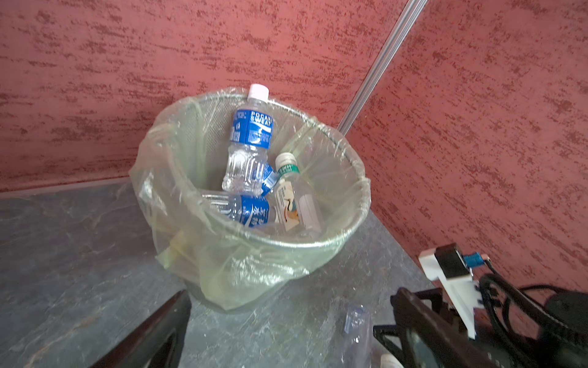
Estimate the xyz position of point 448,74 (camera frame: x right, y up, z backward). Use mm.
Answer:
(432, 276, -568)

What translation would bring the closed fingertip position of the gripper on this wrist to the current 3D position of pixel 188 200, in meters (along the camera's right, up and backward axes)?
(-0.084, 0.037, -0.075)

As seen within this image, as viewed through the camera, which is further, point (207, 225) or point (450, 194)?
point (450, 194)

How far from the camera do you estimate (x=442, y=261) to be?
0.256m

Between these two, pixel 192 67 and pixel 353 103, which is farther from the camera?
pixel 353 103

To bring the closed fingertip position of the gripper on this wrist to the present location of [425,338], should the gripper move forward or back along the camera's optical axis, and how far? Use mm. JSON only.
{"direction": "back", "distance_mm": 20}

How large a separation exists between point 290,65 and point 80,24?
0.376 meters

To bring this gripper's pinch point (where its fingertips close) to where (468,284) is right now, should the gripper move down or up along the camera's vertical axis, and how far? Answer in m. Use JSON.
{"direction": "down", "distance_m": 0.062}

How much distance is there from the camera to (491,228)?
54.9 cm

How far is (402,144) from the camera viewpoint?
27.20 inches

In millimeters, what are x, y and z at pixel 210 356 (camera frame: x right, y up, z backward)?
(-131, -261, -331)

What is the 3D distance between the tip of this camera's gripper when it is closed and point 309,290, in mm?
411

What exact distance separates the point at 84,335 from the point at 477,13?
980mm

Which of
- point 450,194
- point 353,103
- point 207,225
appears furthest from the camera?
point 353,103

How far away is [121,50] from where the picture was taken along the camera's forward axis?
32.9 cm

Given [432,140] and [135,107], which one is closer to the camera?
[135,107]

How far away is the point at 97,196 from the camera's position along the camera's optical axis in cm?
42.2

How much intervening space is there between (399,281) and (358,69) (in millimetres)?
614

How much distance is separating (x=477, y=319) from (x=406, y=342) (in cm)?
26.1

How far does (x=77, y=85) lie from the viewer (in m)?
0.332

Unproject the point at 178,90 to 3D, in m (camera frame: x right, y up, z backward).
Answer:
(-0.229, 0.173, -0.418)

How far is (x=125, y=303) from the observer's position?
0.334 m

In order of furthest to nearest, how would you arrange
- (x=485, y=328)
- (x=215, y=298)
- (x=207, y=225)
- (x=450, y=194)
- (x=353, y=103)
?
(x=353, y=103) > (x=450, y=194) > (x=485, y=328) > (x=215, y=298) > (x=207, y=225)

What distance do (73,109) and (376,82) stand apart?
0.787m

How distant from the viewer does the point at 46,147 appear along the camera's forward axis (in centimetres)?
36.8

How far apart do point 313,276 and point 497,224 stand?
1.638ft

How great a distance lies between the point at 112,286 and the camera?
34.1 cm
